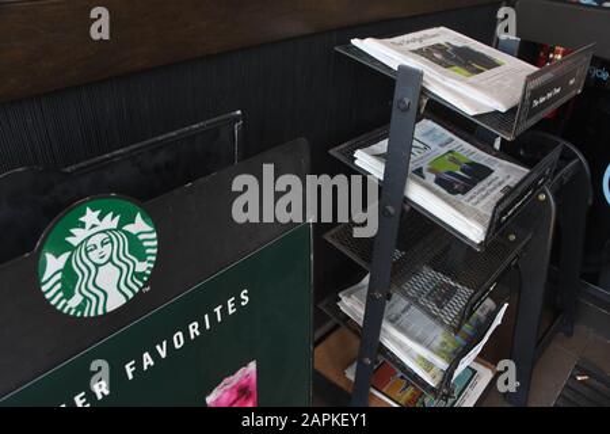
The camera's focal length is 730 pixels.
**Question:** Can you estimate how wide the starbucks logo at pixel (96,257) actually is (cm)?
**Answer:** About 16.7 centimeters

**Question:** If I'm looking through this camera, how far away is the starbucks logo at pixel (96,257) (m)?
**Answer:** About 0.936 meters

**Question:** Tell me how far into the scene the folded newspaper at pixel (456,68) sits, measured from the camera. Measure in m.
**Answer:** About 1.260 meters

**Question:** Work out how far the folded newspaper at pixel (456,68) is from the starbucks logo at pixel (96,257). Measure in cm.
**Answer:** About 69.2 centimeters

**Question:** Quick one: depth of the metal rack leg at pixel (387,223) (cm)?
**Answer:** About 133.9 centimeters

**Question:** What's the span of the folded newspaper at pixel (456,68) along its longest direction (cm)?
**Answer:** About 30.5 centimeters

